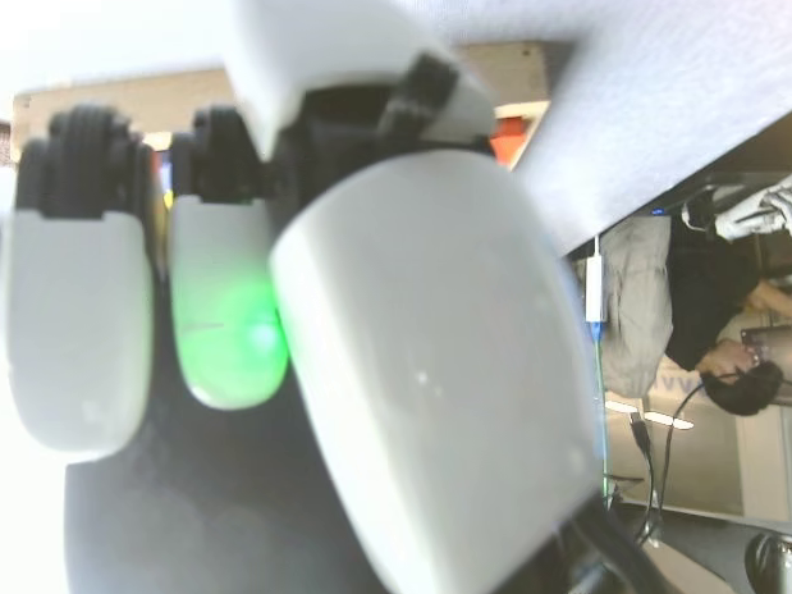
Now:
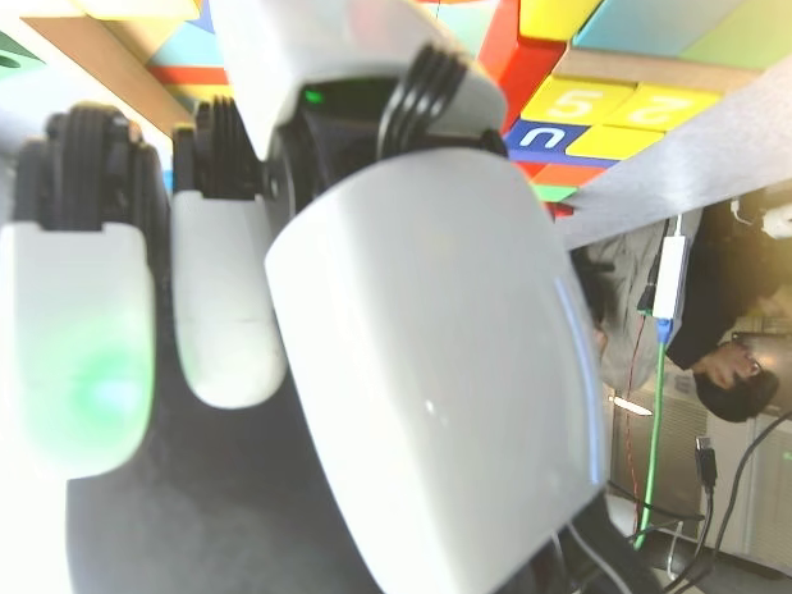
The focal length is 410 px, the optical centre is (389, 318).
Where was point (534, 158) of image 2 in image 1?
hidden
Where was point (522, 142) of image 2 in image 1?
hidden
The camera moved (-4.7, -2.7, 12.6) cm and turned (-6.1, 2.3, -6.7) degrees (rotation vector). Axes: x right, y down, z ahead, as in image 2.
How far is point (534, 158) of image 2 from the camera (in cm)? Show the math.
Match in image 1: hidden, so can't triangulate
Estimated depth ~ 19.8 cm
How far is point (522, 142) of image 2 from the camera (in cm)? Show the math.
Match in image 1: hidden, so can't triangulate
Estimated depth ~ 18.1 cm
